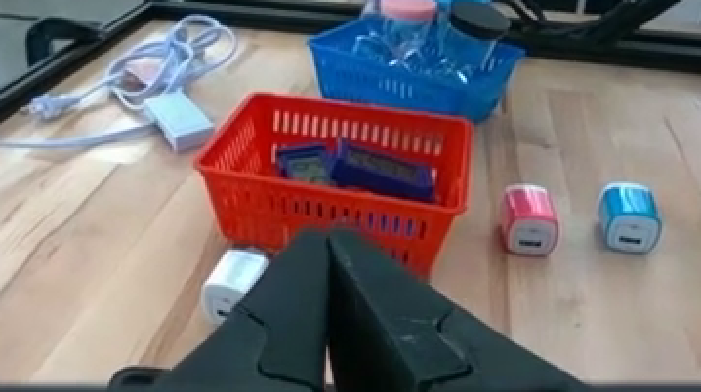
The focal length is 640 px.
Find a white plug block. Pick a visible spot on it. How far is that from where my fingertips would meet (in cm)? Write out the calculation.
Where the fingertips would meet: pixel (328, 251), depth ≈ 11.0 cm
White plug block: pixel (239, 270), depth ≈ 32.5 cm
Ahead = object depth - fingertip depth = 32.5 - 11.0 = 21.5 cm
Right of the fingertips ≈ -2.6 cm
Down from the fingertips ≈ 4.8 cm
Distance = √(ahead² + right² + down²) = √(21.5² + (-2.6)² + 4.8²) = 22.2 cm
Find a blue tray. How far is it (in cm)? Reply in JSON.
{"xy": [356, 78], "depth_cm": 52.0}
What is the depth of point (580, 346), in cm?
31.9
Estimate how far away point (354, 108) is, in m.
0.433
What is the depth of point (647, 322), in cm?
33.2
